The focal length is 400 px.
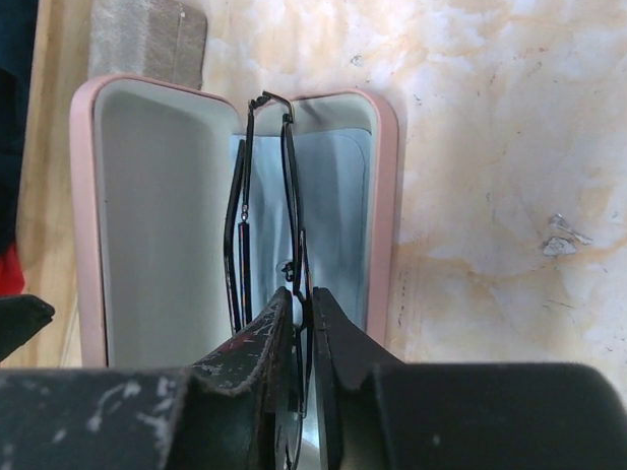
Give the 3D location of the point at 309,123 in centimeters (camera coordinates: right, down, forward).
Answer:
(-0.2, -4.6, 16.6)

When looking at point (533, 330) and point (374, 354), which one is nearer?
point (374, 354)

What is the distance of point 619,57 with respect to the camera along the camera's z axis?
0.101 metres

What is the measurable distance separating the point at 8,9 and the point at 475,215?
0.332 meters

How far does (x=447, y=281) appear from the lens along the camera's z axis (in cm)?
13.5

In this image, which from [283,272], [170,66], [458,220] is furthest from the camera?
[170,66]

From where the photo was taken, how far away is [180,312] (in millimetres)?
155

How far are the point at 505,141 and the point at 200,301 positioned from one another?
0.128 metres

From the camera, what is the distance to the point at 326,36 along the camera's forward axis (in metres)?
0.160

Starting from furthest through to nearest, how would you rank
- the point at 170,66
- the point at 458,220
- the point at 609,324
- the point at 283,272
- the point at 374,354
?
the point at 170,66, the point at 283,272, the point at 458,220, the point at 609,324, the point at 374,354

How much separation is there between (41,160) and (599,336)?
314mm

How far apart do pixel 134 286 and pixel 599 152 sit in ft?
0.472

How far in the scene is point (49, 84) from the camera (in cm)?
23.8

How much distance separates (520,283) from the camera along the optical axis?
120mm

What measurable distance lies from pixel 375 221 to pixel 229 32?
0.427 feet

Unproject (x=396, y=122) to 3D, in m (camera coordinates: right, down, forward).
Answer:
(0.030, -0.040, 0.142)

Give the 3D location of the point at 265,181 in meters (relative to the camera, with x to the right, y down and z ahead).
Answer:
(-0.021, -0.023, 0.174)

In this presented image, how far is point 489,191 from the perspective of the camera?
0.406 feet

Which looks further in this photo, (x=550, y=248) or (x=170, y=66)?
(x=170, y=66)

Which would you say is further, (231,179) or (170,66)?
(170,66)

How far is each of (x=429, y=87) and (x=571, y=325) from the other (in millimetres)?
86

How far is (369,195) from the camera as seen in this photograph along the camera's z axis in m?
0.140

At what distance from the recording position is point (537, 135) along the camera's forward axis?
11.4 centimetres
